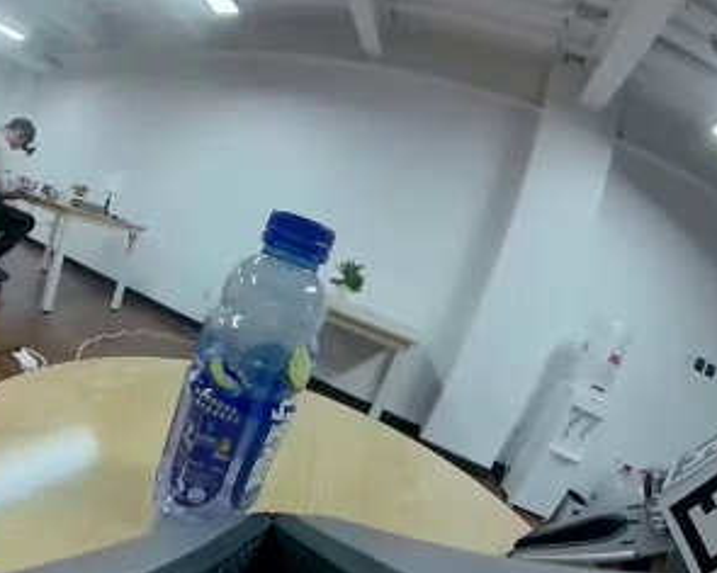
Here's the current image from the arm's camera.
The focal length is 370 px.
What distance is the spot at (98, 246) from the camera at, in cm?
326.5 centimeters
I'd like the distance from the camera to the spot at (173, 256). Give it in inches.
120.7 inches
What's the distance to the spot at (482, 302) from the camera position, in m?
2.484 meters
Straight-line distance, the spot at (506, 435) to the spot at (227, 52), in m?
3.878 meters
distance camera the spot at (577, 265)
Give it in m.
2.394 meters
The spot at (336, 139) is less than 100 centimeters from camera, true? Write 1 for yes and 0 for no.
0
